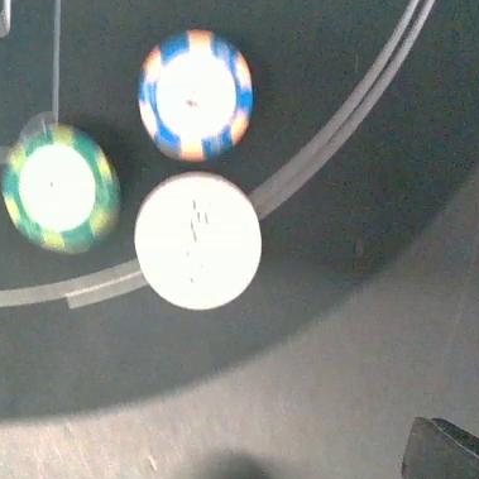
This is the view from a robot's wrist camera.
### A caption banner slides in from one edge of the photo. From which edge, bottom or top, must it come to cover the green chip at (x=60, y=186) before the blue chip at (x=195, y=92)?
bottom

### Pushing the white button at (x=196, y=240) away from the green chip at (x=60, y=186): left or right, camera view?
right

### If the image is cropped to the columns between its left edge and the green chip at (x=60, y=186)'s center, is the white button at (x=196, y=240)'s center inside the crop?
no

